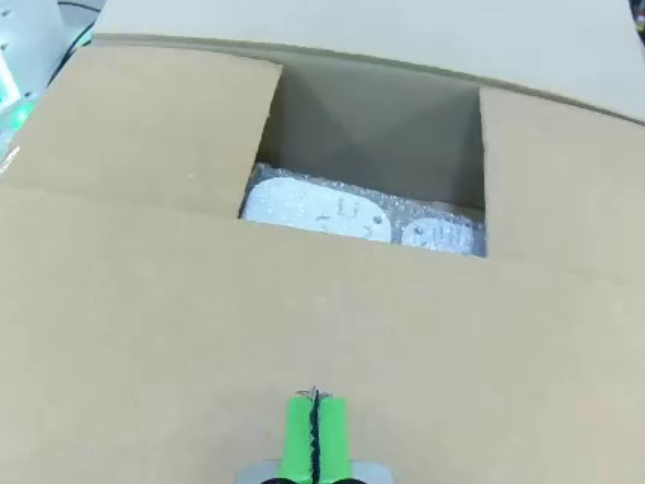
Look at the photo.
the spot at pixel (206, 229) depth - 19.4 centimetres.
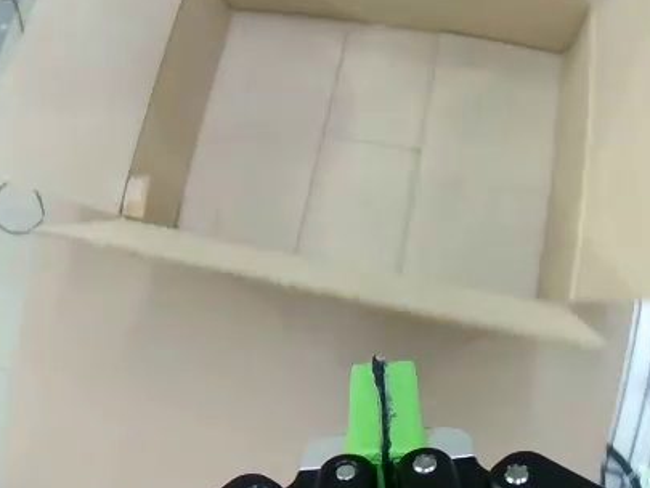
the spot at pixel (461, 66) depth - 53.4 centimetres.
